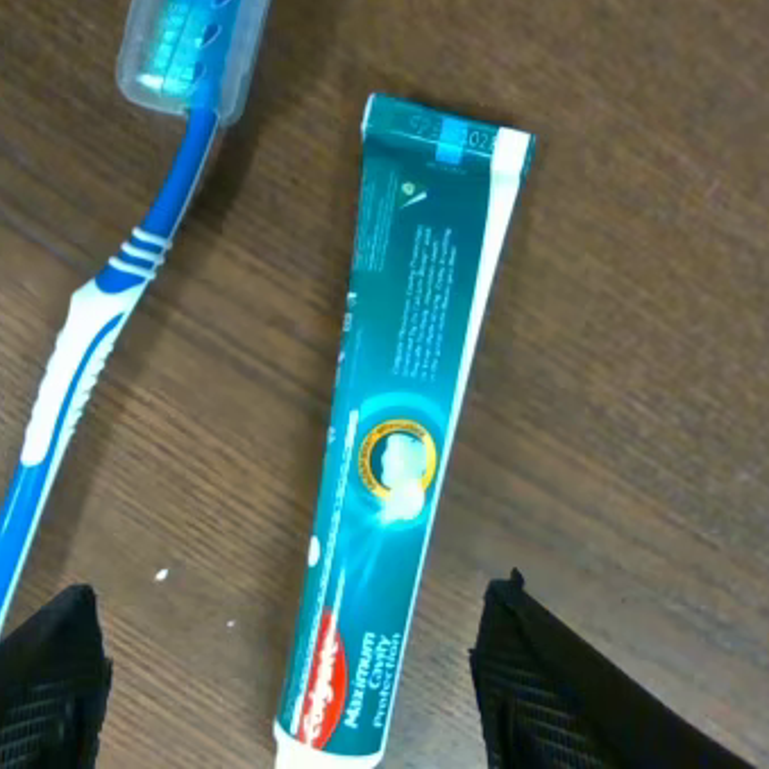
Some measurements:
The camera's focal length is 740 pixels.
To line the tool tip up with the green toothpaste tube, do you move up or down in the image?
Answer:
up
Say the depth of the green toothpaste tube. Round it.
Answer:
14 cm
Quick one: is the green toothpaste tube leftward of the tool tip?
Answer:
no
